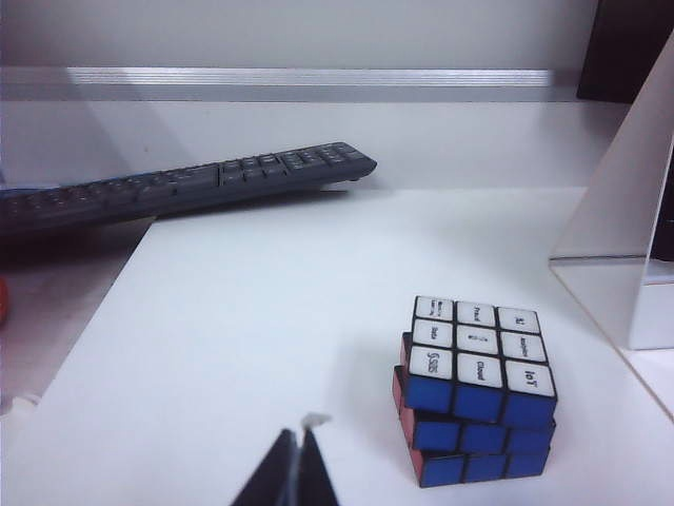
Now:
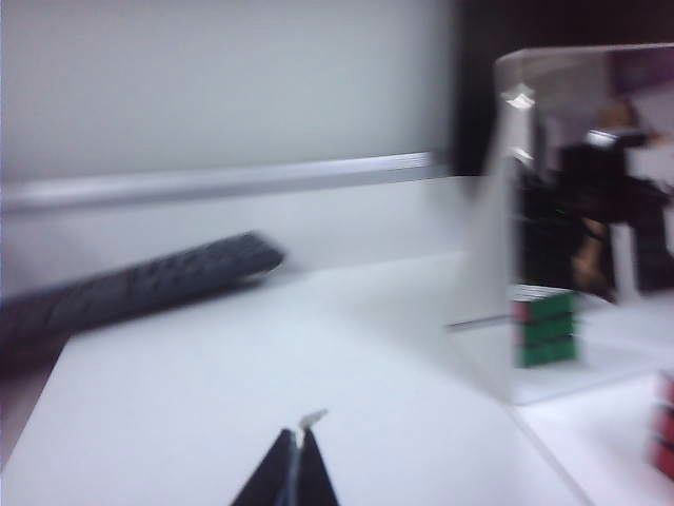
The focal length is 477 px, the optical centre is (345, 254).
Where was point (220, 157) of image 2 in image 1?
[318, 56]
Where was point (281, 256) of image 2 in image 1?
[375, 164]
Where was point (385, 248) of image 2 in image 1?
[483, 177]
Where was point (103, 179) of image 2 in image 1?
[199, 69]
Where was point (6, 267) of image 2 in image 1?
[102, 150]
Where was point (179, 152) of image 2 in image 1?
[277, 46]
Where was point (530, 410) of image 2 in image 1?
[651, 357]
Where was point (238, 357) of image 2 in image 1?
[320, 260]
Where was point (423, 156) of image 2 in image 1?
[543, 74]
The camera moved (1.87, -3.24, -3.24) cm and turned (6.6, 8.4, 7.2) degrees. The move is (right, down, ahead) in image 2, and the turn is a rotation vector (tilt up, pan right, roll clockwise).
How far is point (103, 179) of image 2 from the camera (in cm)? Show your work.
In image 1: (199, 69)
Lens distortion: small
With the camera's turn undone = (199, 69) rotated by (-6.6, -8.4, -7.2) degrees = (106, 145)
Shift in y = 145 - 179 = -34 px
Pixels from centre = 145 - 254 = -109 px
Depth = (focal length * move down - pixels from centre * move ahead) / shift = (477 * (-3.24) - (-109) * (-3.24)) / (-34) = (-1545.48 - 353.16) / (-34) = -1898.64 / (-34) = 55.8 cm
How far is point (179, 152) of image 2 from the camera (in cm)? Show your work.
In image 1: (277, 46)
Lens distortion: small
With the camera's turn undone = (277, 46) rotated by (-6.6, -8.4, -7.2) degrees = (186, 117)
Shift in y = 117 - 152 = -35 px
Pixels from centre = 117 - 254 = -137 px
Depth = (focal length * move down - pixels from centre * move ahead) / shift = (477 * (-3.24) - (-137) * (-3.24)) / (-35) = (-1545.48 - 443.88) / (-35) = -1989.36 / (-35) = 56.8 cm
